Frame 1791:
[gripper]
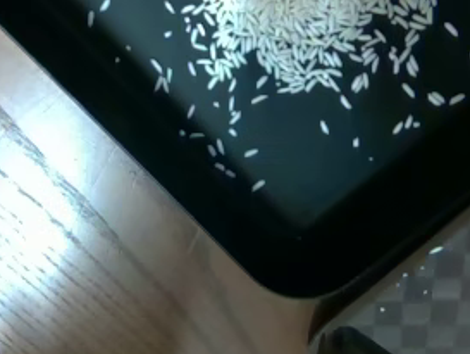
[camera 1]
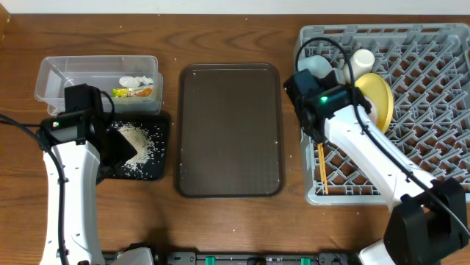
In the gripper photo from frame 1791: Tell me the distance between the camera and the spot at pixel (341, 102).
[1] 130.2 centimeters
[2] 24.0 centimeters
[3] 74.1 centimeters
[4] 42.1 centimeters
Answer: 2
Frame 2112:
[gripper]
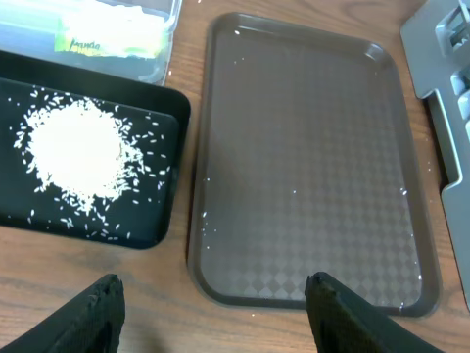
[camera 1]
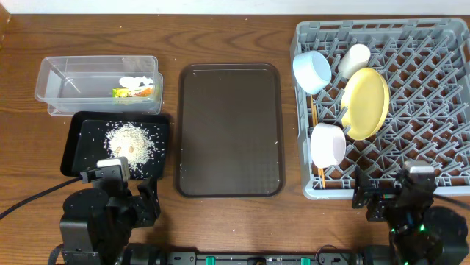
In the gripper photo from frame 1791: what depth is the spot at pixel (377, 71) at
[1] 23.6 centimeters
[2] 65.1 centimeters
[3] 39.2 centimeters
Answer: 1
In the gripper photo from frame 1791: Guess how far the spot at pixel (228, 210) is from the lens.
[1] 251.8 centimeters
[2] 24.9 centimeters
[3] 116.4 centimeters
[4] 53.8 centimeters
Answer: 2
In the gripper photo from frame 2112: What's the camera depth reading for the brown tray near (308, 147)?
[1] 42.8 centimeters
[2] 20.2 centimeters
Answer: 1
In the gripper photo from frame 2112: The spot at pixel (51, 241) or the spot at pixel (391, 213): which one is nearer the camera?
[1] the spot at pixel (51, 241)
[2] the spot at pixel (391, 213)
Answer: 1
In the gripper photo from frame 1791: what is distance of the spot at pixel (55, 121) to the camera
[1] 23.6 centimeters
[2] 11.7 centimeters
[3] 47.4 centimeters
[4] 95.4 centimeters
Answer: 1
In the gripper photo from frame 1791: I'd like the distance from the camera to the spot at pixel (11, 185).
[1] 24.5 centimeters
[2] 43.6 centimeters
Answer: 1
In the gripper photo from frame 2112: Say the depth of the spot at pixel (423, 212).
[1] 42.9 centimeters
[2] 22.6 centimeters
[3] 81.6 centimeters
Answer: 1
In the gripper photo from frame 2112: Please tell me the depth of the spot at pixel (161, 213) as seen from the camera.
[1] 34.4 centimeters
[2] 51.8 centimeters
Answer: 1
